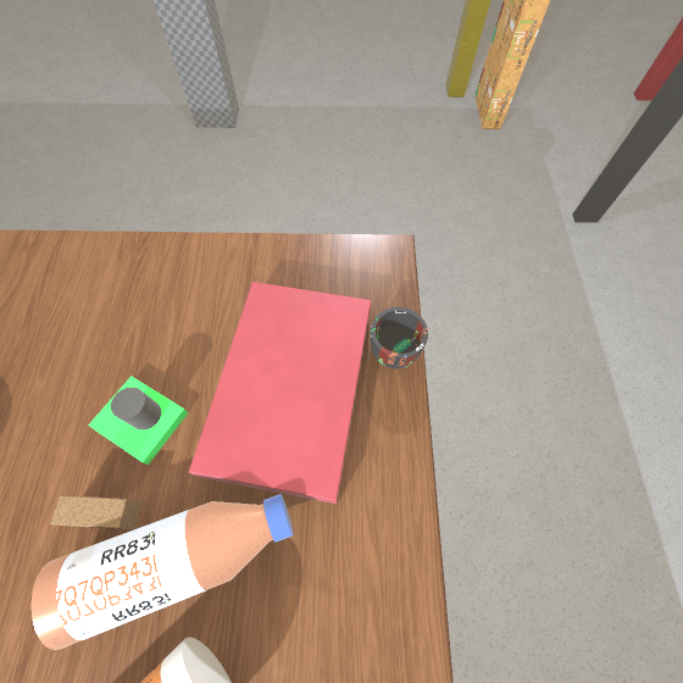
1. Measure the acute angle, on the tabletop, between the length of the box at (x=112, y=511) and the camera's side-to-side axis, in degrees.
3
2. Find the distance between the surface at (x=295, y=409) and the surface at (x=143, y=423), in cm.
12.4
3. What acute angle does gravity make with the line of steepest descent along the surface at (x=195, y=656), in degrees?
0
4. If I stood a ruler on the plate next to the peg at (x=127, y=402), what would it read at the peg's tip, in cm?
3.3
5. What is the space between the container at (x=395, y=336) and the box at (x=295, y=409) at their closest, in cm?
0.4
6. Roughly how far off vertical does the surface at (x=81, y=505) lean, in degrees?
90
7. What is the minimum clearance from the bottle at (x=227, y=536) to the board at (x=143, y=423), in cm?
5.3
